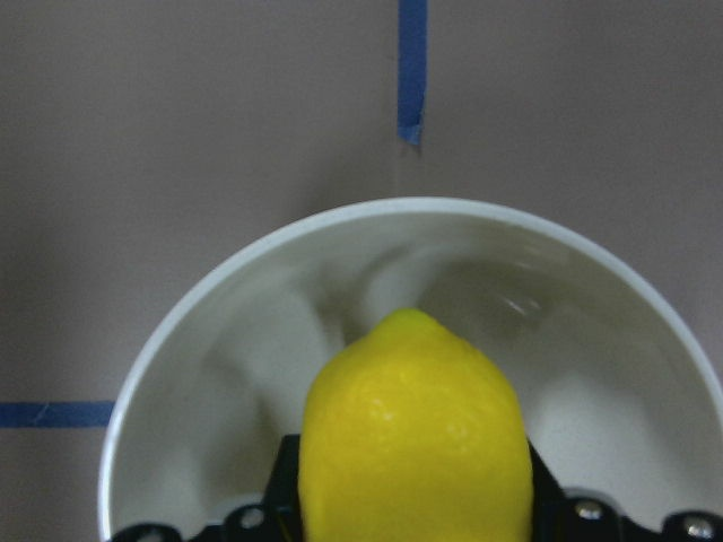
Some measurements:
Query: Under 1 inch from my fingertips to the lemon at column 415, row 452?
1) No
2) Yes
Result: 1
